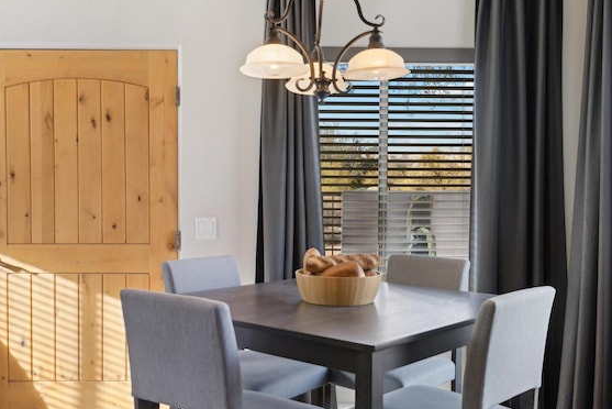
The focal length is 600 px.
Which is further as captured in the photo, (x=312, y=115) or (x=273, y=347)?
(x=312, y=115)

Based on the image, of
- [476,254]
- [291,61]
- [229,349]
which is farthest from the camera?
[476,254]

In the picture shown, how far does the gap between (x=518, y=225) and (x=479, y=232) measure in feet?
0.66

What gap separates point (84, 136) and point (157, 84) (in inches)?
19.1

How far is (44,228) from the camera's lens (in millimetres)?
3240

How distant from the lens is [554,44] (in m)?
3.09

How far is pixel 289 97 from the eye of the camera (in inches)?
125

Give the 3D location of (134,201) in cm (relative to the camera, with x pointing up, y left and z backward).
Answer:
(1, 92, -326)

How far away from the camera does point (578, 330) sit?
107 inches

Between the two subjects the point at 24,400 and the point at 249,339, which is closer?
the point at 249,339

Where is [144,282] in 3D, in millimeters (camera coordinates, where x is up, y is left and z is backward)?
(-416, 866, -3250)

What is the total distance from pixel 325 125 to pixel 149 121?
3.12 ft

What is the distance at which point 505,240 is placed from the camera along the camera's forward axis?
3.13 meters

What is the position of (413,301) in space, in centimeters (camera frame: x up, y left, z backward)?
(-36, -39, -221)

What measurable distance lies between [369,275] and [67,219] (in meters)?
1.87

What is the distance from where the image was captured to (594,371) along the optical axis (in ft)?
8.74

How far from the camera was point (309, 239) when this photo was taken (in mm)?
3201

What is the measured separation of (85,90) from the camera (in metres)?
3.25

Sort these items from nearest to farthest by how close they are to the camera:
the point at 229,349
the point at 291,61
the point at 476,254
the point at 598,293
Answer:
1. the point at 229,349
2. the point at 291,61
3. the point at 598,293
4. the point at 476,254

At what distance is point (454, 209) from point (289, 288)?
1.27 meters

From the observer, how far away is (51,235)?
10.6ft

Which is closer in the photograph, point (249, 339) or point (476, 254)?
point (249, 339)

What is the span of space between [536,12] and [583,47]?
0.30 metres
